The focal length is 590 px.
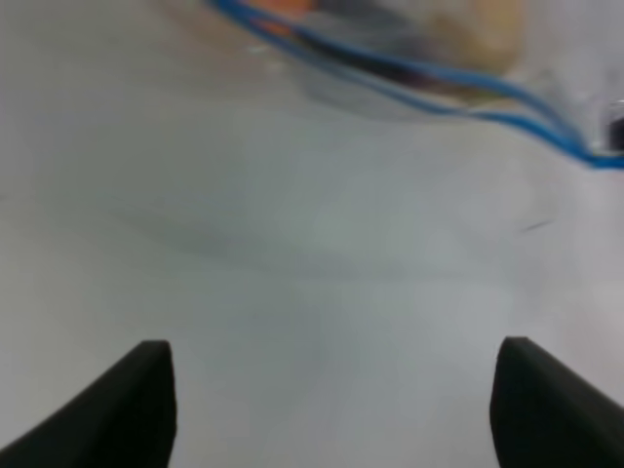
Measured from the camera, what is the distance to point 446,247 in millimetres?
404

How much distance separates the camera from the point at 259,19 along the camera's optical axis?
379 millimetres

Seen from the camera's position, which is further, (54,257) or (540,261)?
(540,261)

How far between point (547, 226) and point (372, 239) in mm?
143

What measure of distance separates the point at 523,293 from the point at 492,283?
25 millimetres

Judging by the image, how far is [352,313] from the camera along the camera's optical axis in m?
0.371

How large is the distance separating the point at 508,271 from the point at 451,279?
4.7 centimetres

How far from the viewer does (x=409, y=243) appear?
0.395 metres

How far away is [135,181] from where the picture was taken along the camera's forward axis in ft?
1.108

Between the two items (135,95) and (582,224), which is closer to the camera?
(135,95)

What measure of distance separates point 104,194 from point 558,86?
1.170ft

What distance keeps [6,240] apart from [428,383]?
0.843ft

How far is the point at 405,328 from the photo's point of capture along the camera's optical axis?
1.247 feet

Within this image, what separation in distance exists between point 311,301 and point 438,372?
9.5cm

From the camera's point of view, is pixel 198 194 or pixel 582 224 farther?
pixel 582 224

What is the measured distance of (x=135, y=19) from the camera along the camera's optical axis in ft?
1.151

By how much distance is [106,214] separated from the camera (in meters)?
0.329

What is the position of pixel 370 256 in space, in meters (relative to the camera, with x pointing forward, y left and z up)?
(0.383, -0.034, -0.013)

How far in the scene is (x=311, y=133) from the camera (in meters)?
0.384

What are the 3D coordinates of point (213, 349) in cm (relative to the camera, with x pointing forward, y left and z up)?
(33.5, 5.9, -6.3)

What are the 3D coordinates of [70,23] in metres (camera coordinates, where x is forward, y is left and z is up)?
(0.338, 0.140, 0.121)
